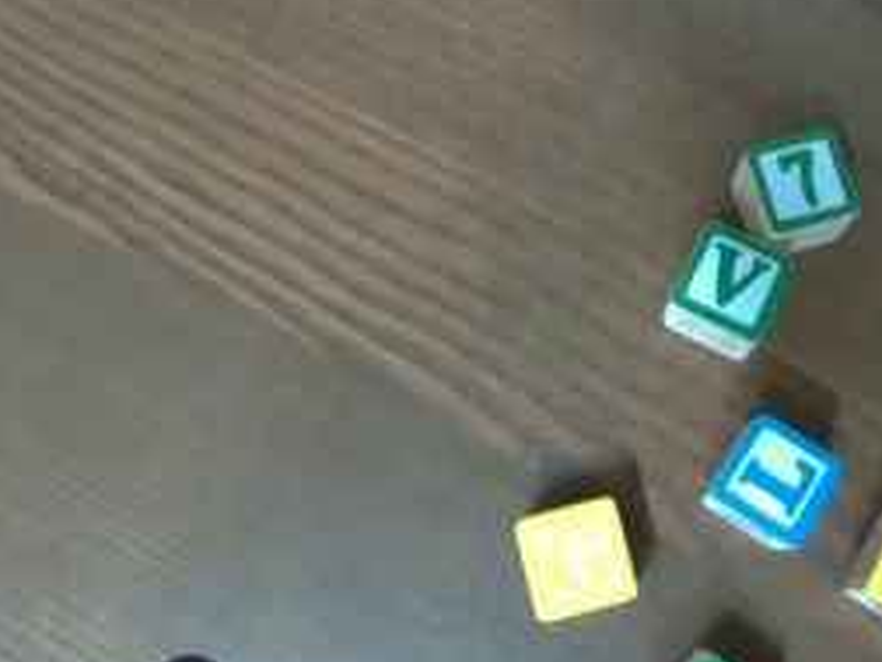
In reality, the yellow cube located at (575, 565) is 1 inch wide.
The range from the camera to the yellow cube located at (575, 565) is 13 inches.
